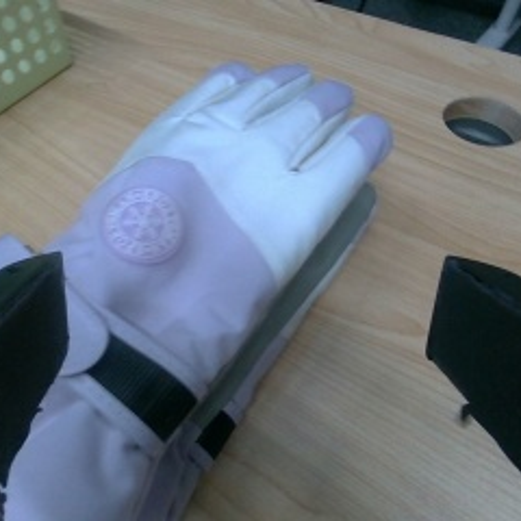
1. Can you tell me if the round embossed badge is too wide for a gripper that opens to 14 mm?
yep
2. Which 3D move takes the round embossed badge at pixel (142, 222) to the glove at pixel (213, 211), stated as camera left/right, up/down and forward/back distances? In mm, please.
right by 25 mm / up by 5 mm / forward by 9 mm
